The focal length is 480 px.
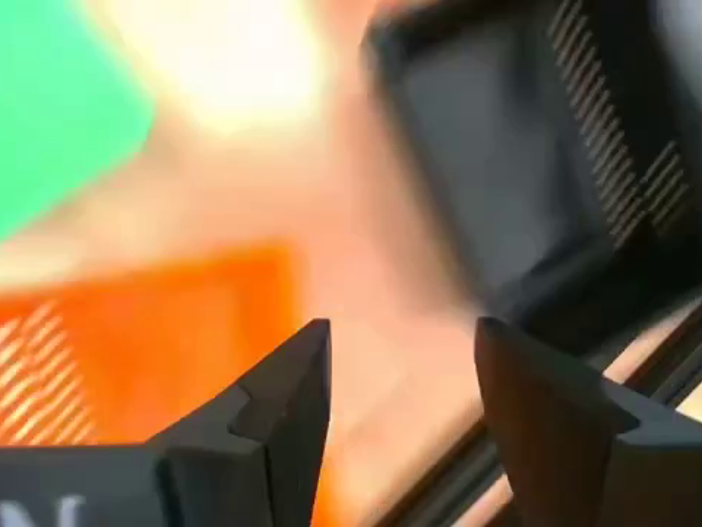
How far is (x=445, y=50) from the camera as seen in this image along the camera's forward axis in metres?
0.21

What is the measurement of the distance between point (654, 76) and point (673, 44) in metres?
0.02

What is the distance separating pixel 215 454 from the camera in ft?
0.13

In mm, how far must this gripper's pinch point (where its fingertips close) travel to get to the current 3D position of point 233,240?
126

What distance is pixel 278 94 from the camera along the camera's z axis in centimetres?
20.4

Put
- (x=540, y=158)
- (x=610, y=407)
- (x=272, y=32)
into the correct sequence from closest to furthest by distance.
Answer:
(x=610, y=407)
(x=272, y=32)
(x=540, y=158)

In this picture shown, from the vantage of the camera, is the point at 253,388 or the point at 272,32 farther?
the point at 272,32

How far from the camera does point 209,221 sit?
0.21 meters

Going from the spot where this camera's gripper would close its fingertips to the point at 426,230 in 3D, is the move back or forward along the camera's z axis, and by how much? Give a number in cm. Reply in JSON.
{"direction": "forward", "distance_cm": 11.9}

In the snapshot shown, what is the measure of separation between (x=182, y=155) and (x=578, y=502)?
188mm

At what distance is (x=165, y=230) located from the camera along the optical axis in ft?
0.67

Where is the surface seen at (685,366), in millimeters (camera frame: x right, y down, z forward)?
(190, 59, 260)

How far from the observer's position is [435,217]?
0.746ft

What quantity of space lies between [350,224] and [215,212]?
0.197 feet

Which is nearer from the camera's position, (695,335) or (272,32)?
(272,32)

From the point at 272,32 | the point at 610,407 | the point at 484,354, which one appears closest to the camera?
the point at 610,407

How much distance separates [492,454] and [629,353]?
0.325ft

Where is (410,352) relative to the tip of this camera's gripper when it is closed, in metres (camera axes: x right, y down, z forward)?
(0.016, 0.026, 0.130)

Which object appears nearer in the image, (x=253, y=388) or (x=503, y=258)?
(x=253, y=388)

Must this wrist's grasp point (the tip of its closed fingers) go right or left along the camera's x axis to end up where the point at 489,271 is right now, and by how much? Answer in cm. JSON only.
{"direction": "right", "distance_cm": 5.6}

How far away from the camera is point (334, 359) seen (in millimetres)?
232

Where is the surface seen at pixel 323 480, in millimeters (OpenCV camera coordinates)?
(-14, 111, 242)

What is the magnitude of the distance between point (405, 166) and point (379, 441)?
0.14m

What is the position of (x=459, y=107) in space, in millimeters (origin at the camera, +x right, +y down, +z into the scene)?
(51, -73, 219)

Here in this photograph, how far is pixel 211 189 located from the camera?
0.674ft

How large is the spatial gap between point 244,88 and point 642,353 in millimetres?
256

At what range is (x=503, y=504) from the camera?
26.6 centimetres
